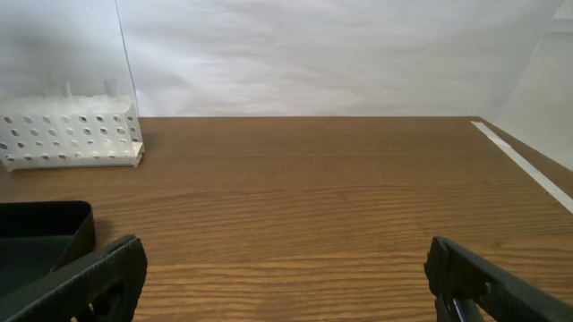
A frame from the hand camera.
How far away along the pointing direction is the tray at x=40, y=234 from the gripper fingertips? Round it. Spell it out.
seventeen centimetres

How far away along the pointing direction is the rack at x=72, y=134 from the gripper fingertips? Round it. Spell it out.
thirty centimetres

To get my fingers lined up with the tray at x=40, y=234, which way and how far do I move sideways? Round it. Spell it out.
left by twenty-seven centimetres

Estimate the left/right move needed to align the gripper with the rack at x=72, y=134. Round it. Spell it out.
left by thirty centimetres

